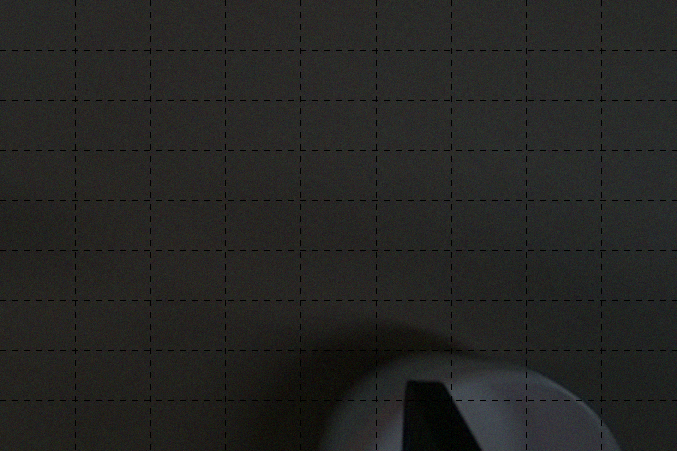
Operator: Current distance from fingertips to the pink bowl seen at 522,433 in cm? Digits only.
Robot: 20.4
